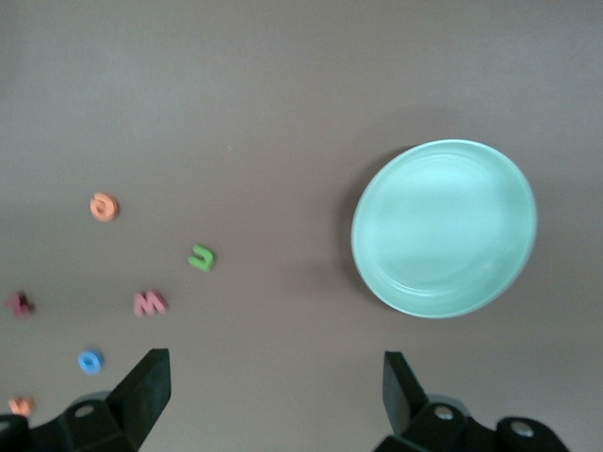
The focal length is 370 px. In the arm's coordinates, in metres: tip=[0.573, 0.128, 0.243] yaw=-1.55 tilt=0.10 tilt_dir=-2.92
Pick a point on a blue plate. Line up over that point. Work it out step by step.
Blue plate: pixel (445, 221)
Spot straight below the gripper: (287, 232)
Error right in the image ≈ 0.177 m
Error up in the image ≈ 0.010 m
Image right, in the arm's axes = (cos(yaw), sin(yaw)) = (cos(-1.55), sin(-1.55)) = (0.021, -1.000)
Image up, in the arm's axes = (-sin(yaw), cos(yaw)) = (1.000, 0.021)
Move = error right · image right + error up · image up = 0.177 · (0.021, -1.000) + 0.010 · (1.000, 0.021) = (0.014, -0.177) m
Goal = tip + move = (0.573, 0.128) + (0.014, -0.177) = (0.587, -0.049) m
Length of the move = √(0.014² + (-0.177)²) = 0.178 m
Lined up before the move (within 0.02 m)? 0.178 ≥ 0.02, so no
